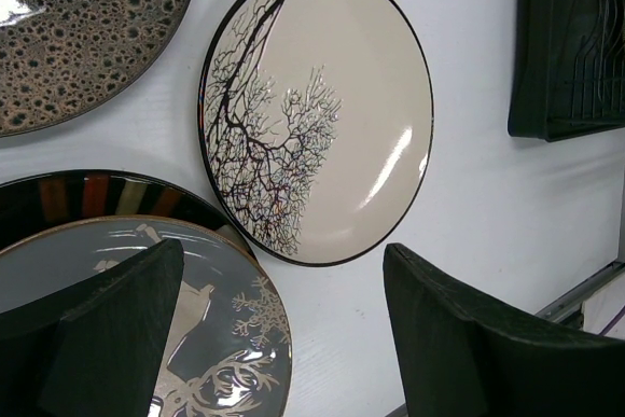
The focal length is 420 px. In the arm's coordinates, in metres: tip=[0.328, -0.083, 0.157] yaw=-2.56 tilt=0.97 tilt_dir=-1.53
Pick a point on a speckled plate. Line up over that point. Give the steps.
Speckled plate: at (65, 17)
Spot straight below the gripper: (174, 216)
Offset right in the picture ≈ -0.048 m
Offset up in the picture ≈ 0.103 m
Picture right, in the arm's axes = (cos(yaw), sin(yaw)) = (cos(-2.56), sin(-2.56)) = (-0.836, -0.549)
Picture up, in the arm's axes = (-sin(yaw), cos(yaw)) = (0.549, -0.836)
Move = offset right * picture right + offset up * picture up = -0.048 * (-0.836, -0.549) + 0.103 * (0.549, -0.836) = (0.097, -0.060) m
New position = tip + move = (0.328, -0.083) + (0.097, -0.060) = (0.425, -0.143) m
Distance to move = sqrt(0.097^2 + (-0.060)^2) = 0.114 m
Lined up before the move (within 0.02 m)? 0.114 >= 0.02, so no
